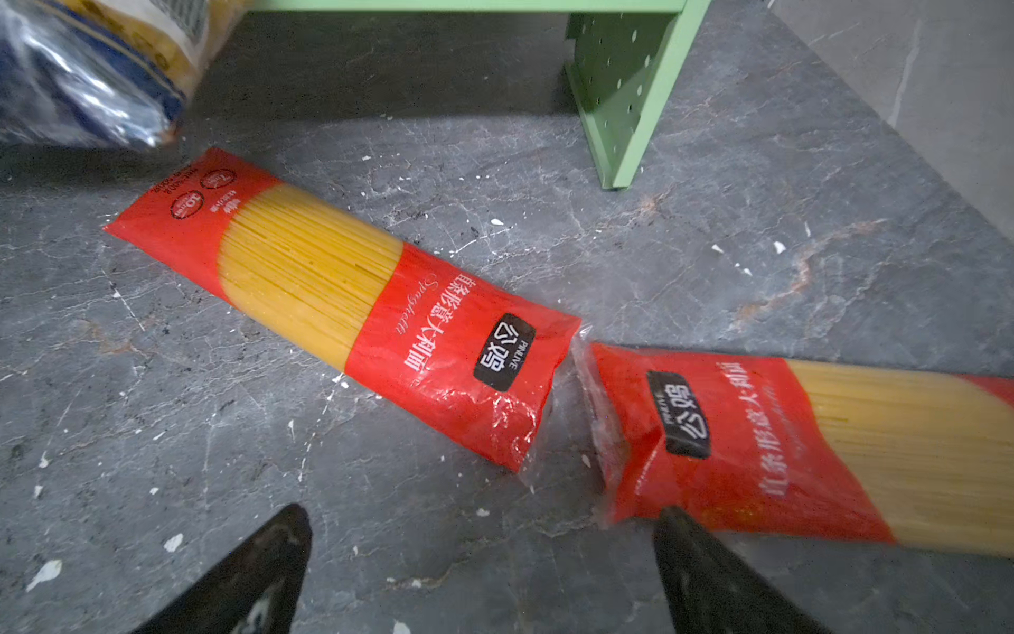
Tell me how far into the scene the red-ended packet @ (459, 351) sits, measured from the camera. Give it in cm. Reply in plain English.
Looks like 18.3 cm.
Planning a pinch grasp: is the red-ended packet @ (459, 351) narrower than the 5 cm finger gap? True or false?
False
